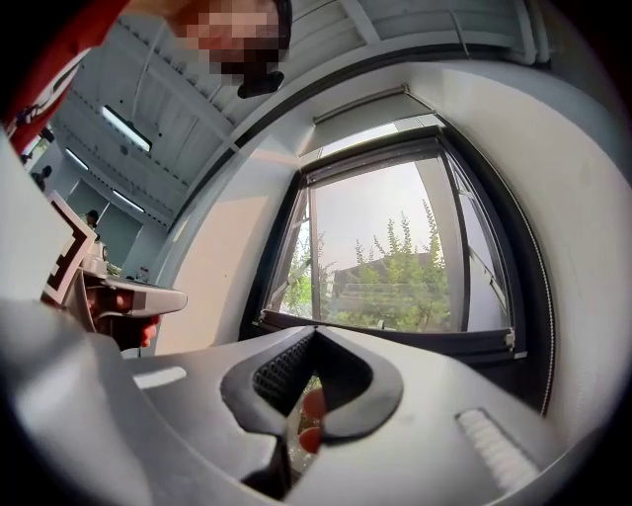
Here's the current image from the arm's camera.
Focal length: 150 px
* **depth of the point at (195,205):** 224 cm
* **depth to the point at (276,292):** 56 cm
* **distance camera to the point at (330,199):** 76 cm
* **the point at (205,147) z-depth:** 155 cm
* **range to the point at (199,327):** 32 cm
* **the point at (230,336) vs the point at (307,150) farther:** the point at (307,150)
* **Euclidean distance the point at (199,327) to the point at (307,150):** 95 cm
* **distance between the point at (230,336) and the point at (276,292):** 23 cm
